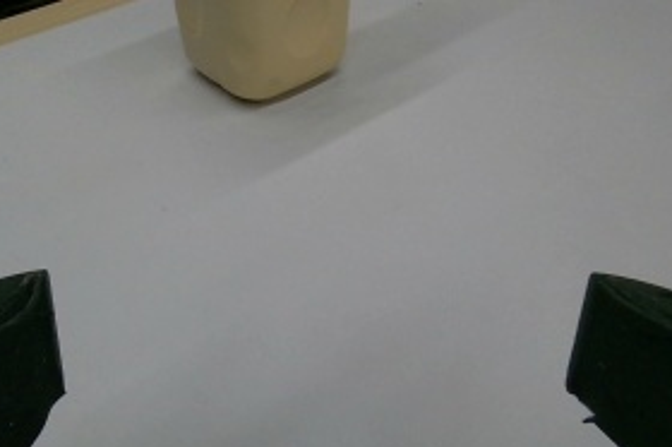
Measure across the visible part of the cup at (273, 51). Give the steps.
Real size ≈ 9.5 cm
Opposite edges: (186, 51), (344, 51)
Size in the image = 344 - 186 = 158 px
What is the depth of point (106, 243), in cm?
23.9
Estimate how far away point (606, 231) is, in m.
0.233
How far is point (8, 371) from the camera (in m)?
0.077
